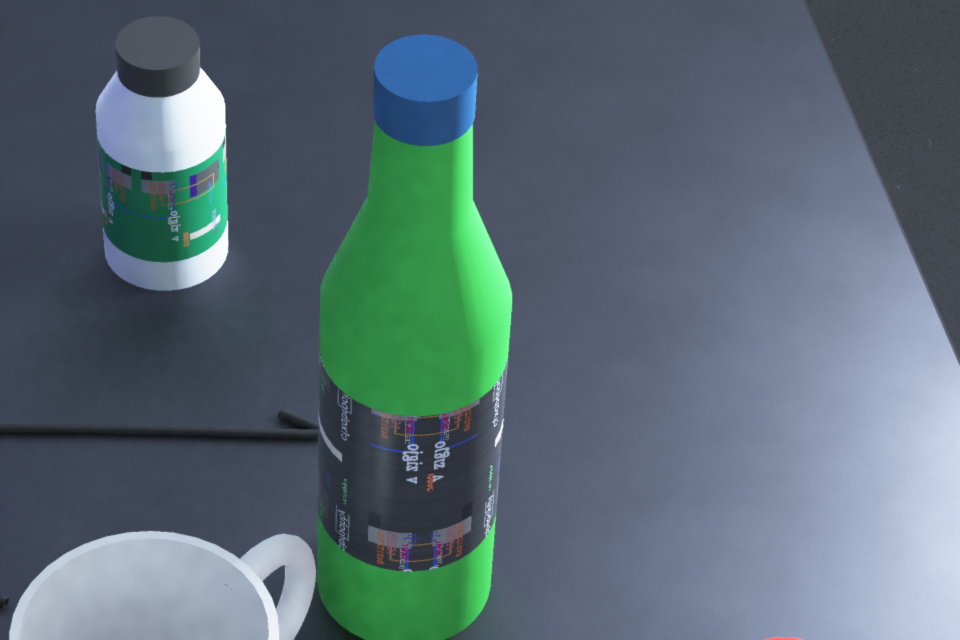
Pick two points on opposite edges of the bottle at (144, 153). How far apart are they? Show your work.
Actual span ≈ 4.6 cm
Endpoints: (98, 156), (225, 150)
Apparent span = √((225 - 98)² + (156 - 150)²) = 127 px
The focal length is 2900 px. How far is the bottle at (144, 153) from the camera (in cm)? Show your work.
Depth = focal length · actual span / apparent span = 2900 · 4.6 / 127 = 105.0 cm
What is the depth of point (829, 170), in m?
1.162
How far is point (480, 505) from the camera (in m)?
0.948
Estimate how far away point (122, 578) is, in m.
0.913
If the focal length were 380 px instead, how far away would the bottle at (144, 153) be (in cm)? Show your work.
Depth = focal length · actual span / apparent span = 380 · 4.6 / 127 = 13.8 cm
